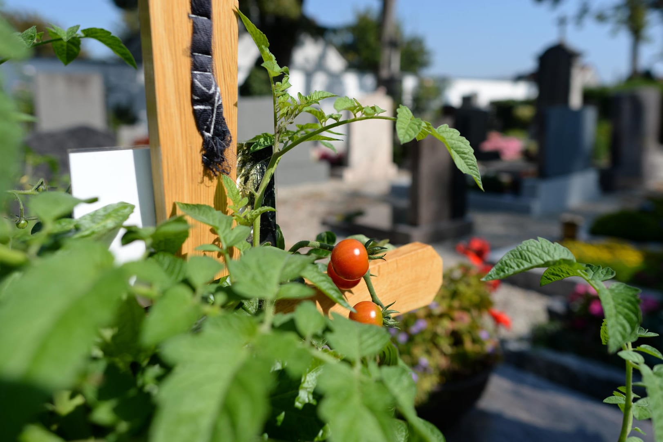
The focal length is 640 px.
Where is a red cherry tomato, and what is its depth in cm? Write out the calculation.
Position in the image: (350, 260)
Edges: (344, 239), (354, 280)
Span in pixels = sqrt((354 - 344)**2 + (280 - 239)**2) = 42 px
Real span ~ 2.8 cm
Depth = focal length * real span / span in pixels = 640 * 2.8 / 42 = 42.7 cm
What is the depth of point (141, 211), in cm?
44.1
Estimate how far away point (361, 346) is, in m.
0.374
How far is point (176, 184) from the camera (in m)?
0.433
